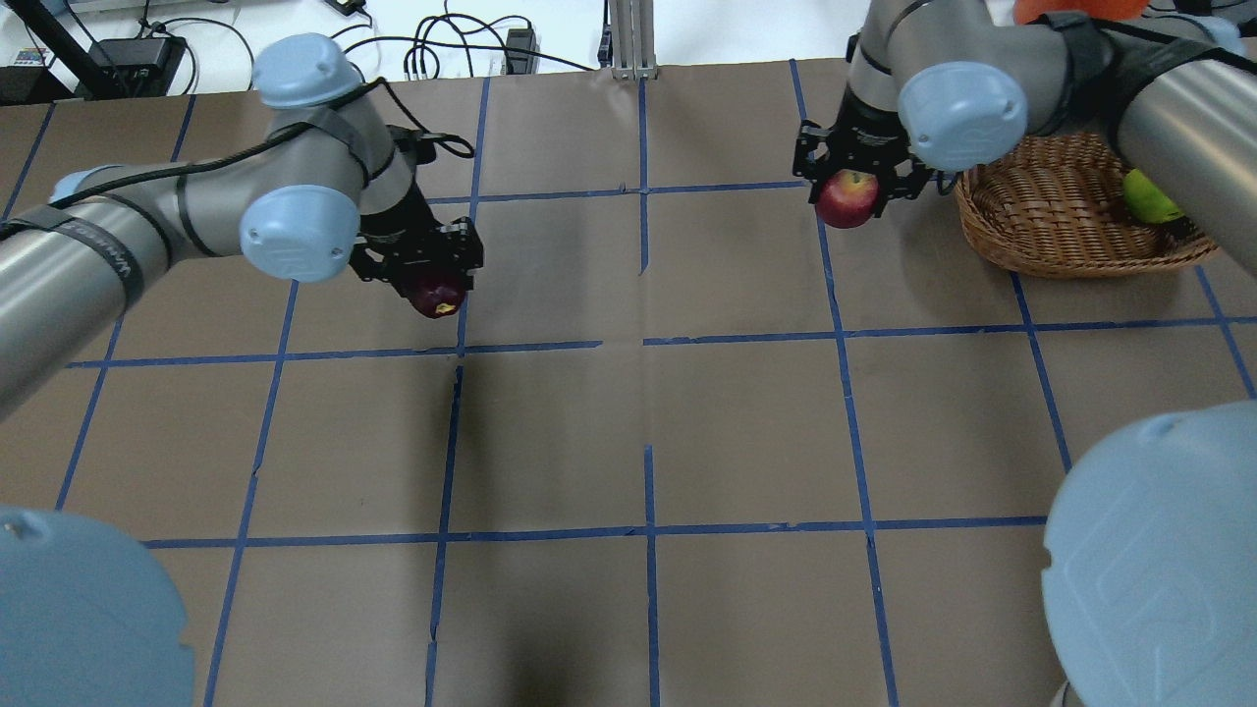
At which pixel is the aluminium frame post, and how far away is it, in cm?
(634, 58), 103.0 cm
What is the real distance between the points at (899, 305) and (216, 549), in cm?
88.4
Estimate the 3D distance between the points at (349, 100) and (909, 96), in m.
0.430
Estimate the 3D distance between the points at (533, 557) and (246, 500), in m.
0.360
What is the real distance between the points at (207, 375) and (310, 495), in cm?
23.3
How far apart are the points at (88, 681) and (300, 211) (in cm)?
34.2
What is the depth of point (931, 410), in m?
0.827
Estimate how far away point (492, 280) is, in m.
0.936
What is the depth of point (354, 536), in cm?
80.1
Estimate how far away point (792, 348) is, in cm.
86.8
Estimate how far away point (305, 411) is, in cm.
86.9
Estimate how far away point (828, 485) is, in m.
0.797
